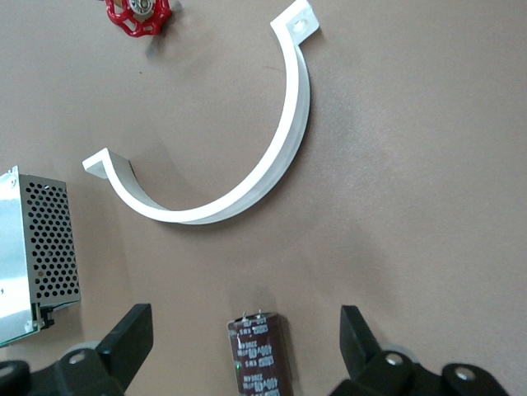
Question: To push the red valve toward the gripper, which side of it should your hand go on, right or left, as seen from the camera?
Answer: left

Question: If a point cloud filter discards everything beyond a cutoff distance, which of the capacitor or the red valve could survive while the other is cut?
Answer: the capacitor

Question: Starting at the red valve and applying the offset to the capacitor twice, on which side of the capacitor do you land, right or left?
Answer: right

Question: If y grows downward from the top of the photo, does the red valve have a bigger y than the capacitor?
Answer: no

